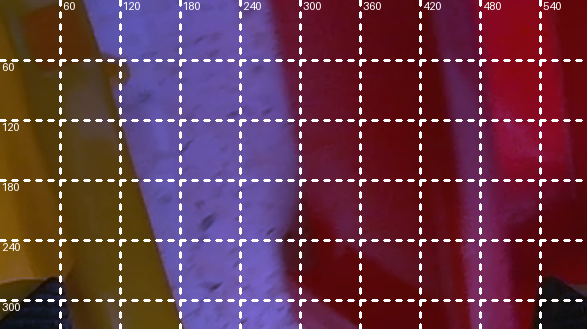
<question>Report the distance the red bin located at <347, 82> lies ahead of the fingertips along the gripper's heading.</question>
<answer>6 cm.</answer>
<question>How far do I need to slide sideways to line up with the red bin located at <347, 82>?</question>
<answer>1 cm right.</answer>
